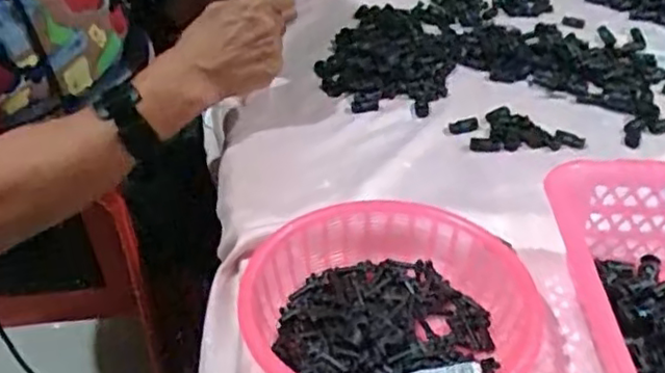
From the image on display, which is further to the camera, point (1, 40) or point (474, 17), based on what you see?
point (474, 17)

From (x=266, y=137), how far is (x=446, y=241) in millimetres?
228

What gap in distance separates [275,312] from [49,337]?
1.365 ft

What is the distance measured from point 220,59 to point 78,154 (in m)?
0.141

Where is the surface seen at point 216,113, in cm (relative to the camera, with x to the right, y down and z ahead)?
(-11.7, -7.4, 69.4)

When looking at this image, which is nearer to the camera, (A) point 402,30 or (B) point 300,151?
(B) point 300,151

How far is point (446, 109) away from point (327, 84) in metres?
0.131

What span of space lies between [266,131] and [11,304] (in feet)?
1.037

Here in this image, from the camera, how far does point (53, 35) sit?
1.939 ft

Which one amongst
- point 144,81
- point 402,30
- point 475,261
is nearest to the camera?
point 475,261

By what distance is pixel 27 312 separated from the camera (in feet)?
2.315

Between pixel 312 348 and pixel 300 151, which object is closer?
pixel 312 348

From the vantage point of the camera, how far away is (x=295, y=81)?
72.3 cm

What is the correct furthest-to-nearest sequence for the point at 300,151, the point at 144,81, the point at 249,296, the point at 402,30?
the point at 402,30 → the point at 300,151 → the point at 144,81 → the point at 249,296

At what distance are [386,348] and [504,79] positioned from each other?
0.412 metres

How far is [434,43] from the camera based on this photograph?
0.778 metres

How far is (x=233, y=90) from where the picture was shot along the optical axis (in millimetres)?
601

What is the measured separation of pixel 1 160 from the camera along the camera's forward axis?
531 millimetres

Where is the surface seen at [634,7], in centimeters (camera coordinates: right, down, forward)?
(40.3, -23.9, 89.4)

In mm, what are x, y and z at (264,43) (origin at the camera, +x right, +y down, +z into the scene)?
(-58, -124, 588)

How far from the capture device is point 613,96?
698 millimetres

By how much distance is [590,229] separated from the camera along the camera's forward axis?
48.2cm

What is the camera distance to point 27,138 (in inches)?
21.70
